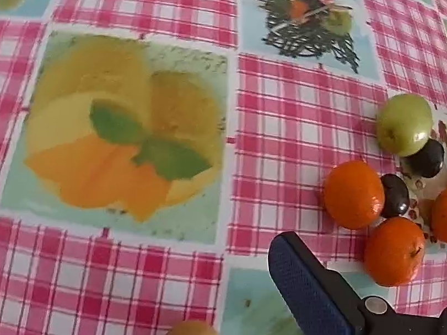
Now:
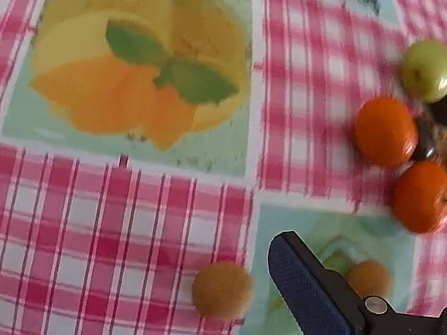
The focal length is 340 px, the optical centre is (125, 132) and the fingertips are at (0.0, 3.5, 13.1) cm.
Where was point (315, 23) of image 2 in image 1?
[290, 90]
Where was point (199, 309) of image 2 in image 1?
out of view
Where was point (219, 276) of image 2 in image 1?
[191, 331]
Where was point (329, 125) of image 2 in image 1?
[300, 191]
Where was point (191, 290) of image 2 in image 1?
out of view
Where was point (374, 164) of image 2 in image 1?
[342, 226]
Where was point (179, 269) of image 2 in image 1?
[154, 325]
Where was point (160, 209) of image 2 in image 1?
[137, 273]
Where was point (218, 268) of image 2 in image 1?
[190, 325]
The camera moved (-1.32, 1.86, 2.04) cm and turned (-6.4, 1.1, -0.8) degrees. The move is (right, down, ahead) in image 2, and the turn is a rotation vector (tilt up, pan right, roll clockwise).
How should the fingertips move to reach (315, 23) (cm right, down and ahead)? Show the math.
Match in image 1: (290, 90)
Lens distortion: too large to triangulate
Estimated depth ≈ 17.4 cm
Right of the camera ≈ 11.4 cm
Down from the camera ≈ -6.5 cm
From the fingertips = (right, down, depth) - fingertips = (11.4, -6.5, 17.4) - (0.0, 3.5, 13.1) = (11.4, -10.0, 4.3) cm
Between the fingers? no
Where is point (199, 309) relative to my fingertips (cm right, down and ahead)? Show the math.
Match in image 1: out of view, so can't triangulate
Estimated depth ≈ 12.0 cm
Right of the camera ≈ 3.0 cm
Down from the camera ≈ 7.1 cm
From the fingertips = (right, down, depth) - fingertips = (3.0, 7.1, 12.0) - (0.0, 3.5, 13.1) = (3.0, 3.6, -1.1) cm
Between the fingers? no
